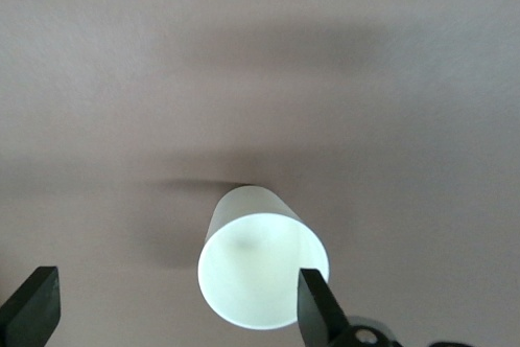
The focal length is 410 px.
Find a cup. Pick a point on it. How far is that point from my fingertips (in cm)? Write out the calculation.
Where the fingertips would meet: pixel (178, 290), depth ≈ 16.4 cm
Cup: pixel (257, 248), depth ≈ 32.0 cm
Ahead = object depth - fingertip depth = 32.0 - 16.4 = 15.6 cm
Right of the fingertips ≈ 5.3 cm
Down from the fingertips ≈ 2.5 cm
Total distance = sqrt(ahead^2 + right^2 + down^2) = sqrt(15.6^2 + 5.3^2 + 2.5^2) = 16.7 cm
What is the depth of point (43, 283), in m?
0.136
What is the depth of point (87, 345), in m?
0.346
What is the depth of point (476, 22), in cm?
29.1
